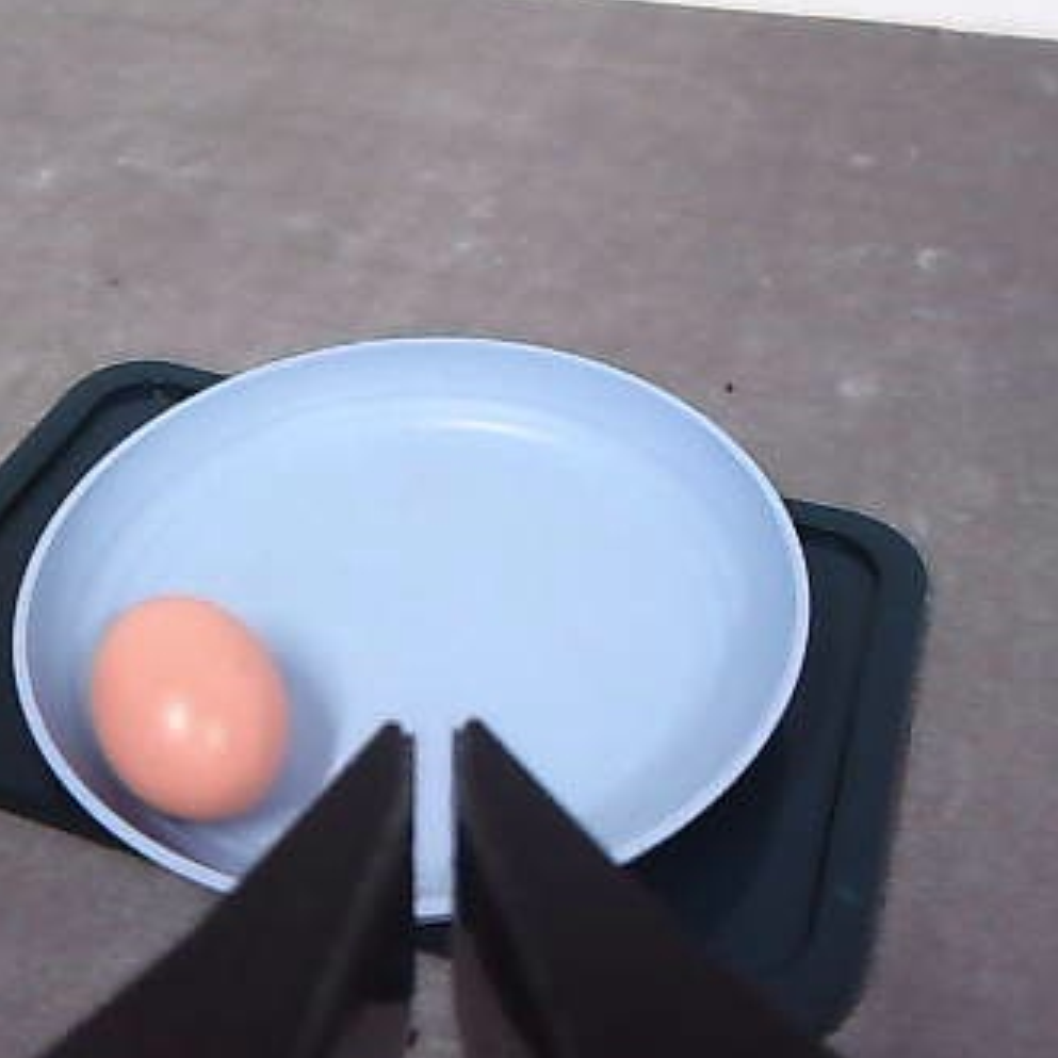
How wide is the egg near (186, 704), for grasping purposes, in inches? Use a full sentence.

To grasp the egg near (186, 704), the gripper must open about 1.7 in.

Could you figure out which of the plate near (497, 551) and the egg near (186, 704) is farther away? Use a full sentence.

When the plate near (497, 551) and the egg near (186, 704) are compared by camera distance, the farther is the plate.

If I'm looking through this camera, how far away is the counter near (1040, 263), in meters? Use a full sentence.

The counter near (1040, 263) lies at roughly 0.522 m from the camera.

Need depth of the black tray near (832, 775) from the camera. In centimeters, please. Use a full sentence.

In camera coordinates, the black tray near (832, 775) has a depth of 34.9 cm.

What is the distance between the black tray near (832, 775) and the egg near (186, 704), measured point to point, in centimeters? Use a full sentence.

The segment joining the black tray near (832, 775) and the egg near (186, 704) has a length of 15.5 cm.

